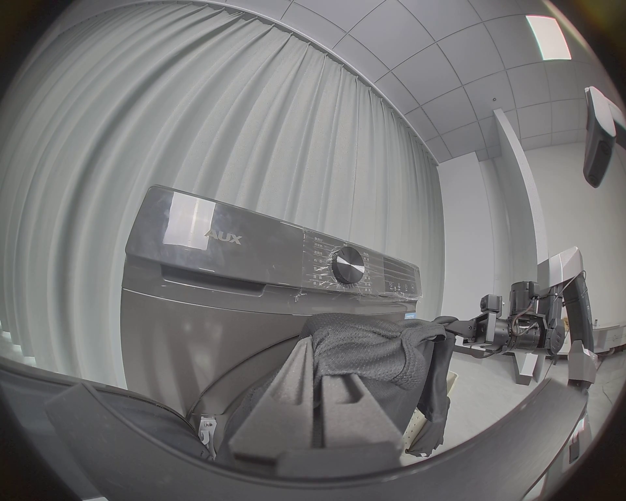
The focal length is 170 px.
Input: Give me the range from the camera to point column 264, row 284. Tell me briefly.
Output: Point column 264, row 284 has a depth from the camera of 8.0 in.
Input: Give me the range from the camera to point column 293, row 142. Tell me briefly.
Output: Point column 293, row 142 has a depth from the camera of 33.6 in.
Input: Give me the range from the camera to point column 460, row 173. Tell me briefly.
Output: Point column 460, row 173 has a depth from the camera of 78.6 in.
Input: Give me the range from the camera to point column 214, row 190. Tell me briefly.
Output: Point column 214, row 190 has a depth from the camera of 24.7 in.
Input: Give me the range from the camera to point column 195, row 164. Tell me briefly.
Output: Point column 195, row 164 has a depth from the camera of 22.8 in.
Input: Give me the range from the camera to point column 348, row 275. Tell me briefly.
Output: Point column 348, row 275 has a depth from the camera of 10.0 in.
